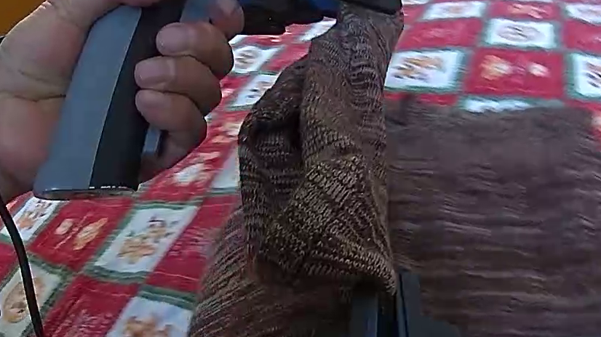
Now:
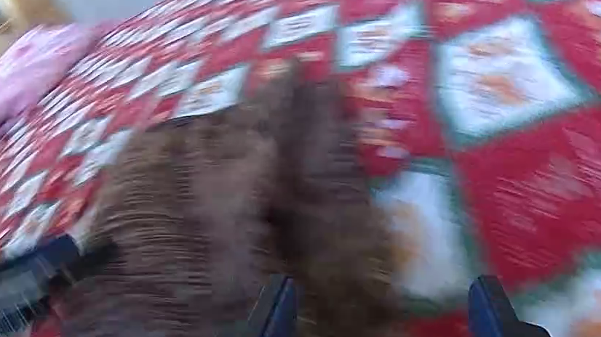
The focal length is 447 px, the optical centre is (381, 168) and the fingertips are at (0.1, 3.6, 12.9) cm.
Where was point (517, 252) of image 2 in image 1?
out of view
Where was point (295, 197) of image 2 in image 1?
[577, 214]
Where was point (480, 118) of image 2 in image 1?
out of view
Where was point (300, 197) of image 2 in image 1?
[584, 214]
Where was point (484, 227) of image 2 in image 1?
out of view
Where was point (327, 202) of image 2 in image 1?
out of view
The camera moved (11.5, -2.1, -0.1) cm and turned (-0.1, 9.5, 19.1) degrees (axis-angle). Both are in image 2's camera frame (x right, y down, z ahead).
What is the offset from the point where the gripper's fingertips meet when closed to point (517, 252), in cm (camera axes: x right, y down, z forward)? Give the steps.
Match in image 1: out of view, so can't triangulate
Depth ≈ 19.0 cm
Right of the camera ≈ 6.0 cm
Down from the camera ≈ 3.7 cm
Offset = (right, down, depth) - fingertips = (6.0, 3.7, 19.0) - (0.1, 3.6, 12.9) = (5.9, 0.1, 6.1) cm
Between the fingers? no
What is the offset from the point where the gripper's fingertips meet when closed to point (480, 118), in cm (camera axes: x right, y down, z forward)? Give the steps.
Match in image 1: out of view, so can't triangulate
Depth ≈ 27.0 cm
Right of the camera = (x - centre x) × depth / focal length = (480 - 381) × 27.0 / 447 = 6.0 cm
Down from the camera = (y - centre y) × depth / focal length = (118 - 168) × 27.0 / 447 = -3.0 cm
Offset = (right, down, depth) - fingertips = (6.0, -3.0, 27.0) - (0.1, 3.6, 12.9) = (5.9, -6.6, 14.1) cm
Between the fingers? no
